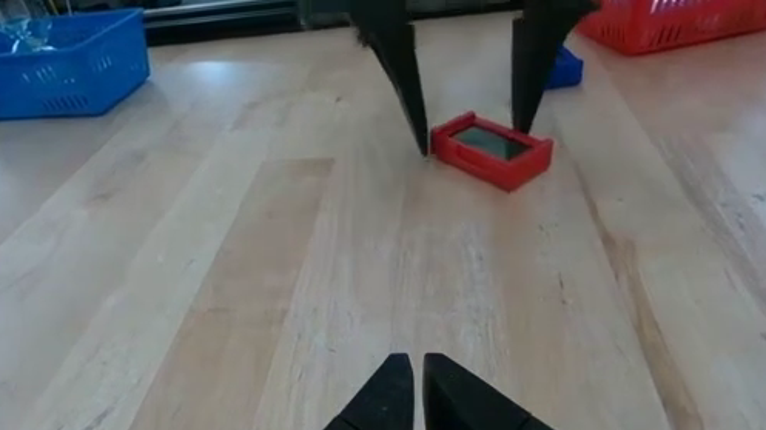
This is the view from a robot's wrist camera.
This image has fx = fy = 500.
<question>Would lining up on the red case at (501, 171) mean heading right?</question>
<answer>Yes</answer>
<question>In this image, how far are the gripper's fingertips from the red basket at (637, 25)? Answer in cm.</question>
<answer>36.7</answer>
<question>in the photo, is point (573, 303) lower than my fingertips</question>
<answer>No</answer>
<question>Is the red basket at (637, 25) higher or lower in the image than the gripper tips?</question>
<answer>Higher</answer>
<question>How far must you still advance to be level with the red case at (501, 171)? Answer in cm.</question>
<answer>16.8</answer>
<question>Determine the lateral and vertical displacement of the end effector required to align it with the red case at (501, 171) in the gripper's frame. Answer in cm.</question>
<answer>6.0 right; 2.1 up</answer>
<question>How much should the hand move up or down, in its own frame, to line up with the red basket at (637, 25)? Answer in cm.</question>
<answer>10.8 up</answer>
